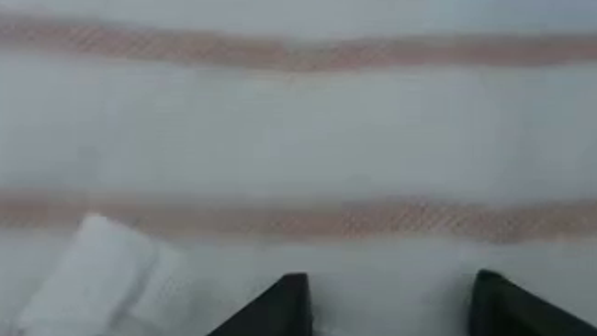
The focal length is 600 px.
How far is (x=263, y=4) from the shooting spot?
13.5 centimetres

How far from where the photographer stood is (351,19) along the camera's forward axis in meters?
0.131

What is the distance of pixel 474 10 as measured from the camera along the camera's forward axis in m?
0.126

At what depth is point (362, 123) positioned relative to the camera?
0.406 feet

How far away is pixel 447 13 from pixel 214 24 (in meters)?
0.051

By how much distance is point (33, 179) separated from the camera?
129 millimetres

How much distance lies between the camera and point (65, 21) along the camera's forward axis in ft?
0.448

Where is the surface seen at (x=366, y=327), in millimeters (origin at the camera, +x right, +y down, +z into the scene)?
(13, 31, 112)

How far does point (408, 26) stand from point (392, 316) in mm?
61

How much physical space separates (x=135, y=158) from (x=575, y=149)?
9.1cm

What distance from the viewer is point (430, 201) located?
11.7 centimetres

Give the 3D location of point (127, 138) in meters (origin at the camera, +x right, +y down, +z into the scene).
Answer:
(-0.037, -0.006, 0.130)

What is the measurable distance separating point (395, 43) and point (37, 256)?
88 millimetres

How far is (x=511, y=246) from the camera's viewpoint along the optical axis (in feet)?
0.374

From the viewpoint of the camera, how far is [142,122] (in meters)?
0.131

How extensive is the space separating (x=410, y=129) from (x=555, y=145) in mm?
29

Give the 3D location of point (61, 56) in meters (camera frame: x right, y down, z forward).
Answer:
(-0.052, -0.025, 0.135)

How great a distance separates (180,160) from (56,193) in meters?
0.028
